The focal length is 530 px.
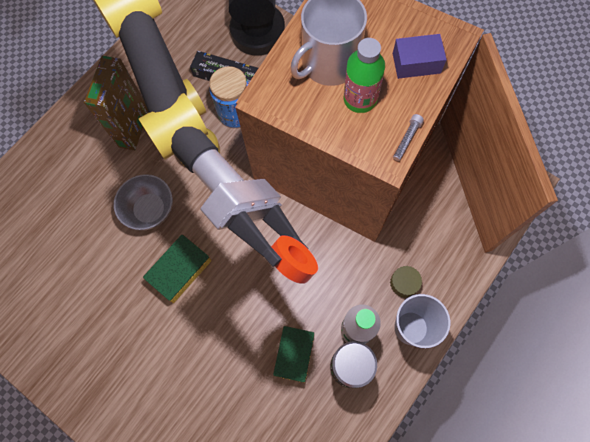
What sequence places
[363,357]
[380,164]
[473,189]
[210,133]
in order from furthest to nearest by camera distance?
[210,133], [473,189], [363,357], [380,164]

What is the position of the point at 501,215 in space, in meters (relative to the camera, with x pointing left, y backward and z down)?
(-0.360, -0.923, -0.010)

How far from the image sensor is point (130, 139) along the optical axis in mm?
1088

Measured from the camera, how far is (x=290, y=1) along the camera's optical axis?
1984 mm

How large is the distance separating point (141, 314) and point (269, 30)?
0.659m

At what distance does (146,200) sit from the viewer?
1.083m

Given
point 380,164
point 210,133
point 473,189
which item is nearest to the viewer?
point 380,164

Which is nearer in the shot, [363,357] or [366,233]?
[363,357]

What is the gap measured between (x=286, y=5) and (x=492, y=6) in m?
0.761

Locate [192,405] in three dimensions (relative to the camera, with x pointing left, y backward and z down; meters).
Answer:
(0.186, -0.962, 0.336)

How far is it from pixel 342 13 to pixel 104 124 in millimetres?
513

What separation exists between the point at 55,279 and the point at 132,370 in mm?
242

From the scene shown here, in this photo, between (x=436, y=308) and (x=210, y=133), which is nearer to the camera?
(x=436, y=308)

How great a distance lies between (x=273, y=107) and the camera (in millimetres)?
814

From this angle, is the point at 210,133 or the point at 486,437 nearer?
the point at 486,437

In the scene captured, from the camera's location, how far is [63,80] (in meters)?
1.904

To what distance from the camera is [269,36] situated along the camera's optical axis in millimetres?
1159

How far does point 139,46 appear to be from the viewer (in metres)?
0.722

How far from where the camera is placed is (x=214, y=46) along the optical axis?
3.924 feet

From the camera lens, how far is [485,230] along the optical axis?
1.005m

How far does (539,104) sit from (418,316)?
46.59 inches

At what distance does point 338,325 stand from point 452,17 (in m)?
0.573

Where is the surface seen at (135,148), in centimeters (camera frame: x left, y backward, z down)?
(33.7, -111.8, -15.4)
